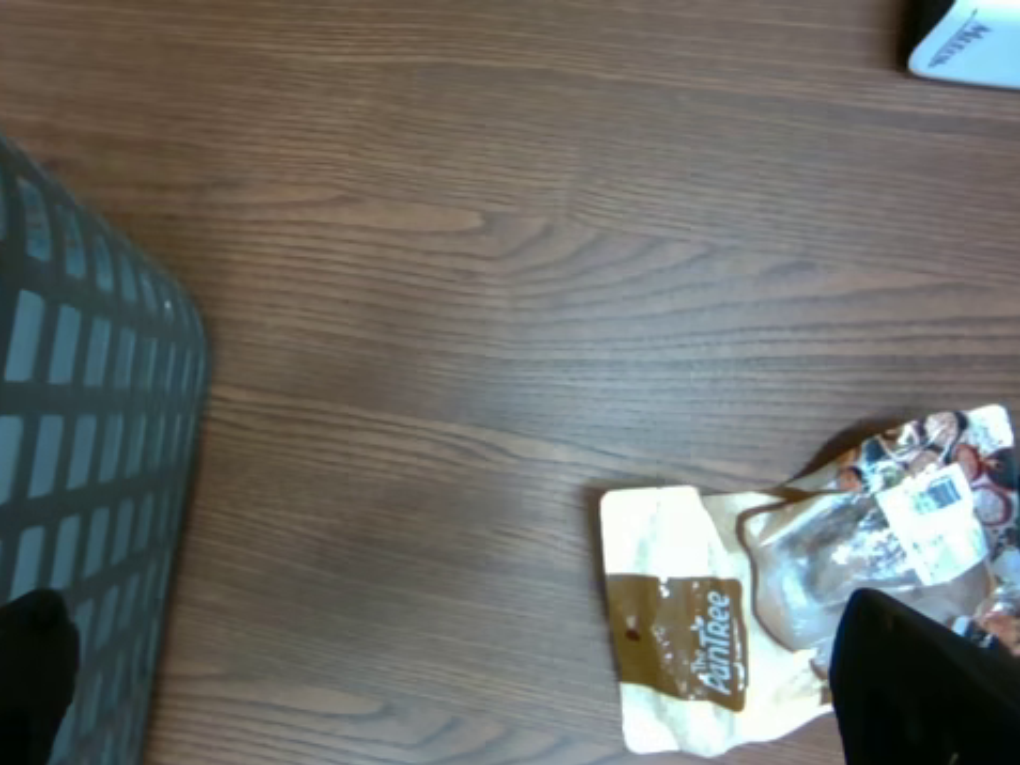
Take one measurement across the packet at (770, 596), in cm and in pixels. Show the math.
Real size ≈ 19.9 cm
Edge pixels: (612, 629), (1018, 545)
Apparent size = √((1018 - 612)² + (629 - 545)²) = 415 px
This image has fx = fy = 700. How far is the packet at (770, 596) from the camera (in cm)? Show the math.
Depth = focal length × real size / apparent size = 700 × 19.9 / 415 = 33.6 cm
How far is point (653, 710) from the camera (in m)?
0.374
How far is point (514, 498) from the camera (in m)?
0.393
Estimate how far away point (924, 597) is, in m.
0.338
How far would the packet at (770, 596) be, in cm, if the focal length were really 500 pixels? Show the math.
Depth = focal length × real size / apparent size = 500 × 19.9 / 415 = 24.0 cm
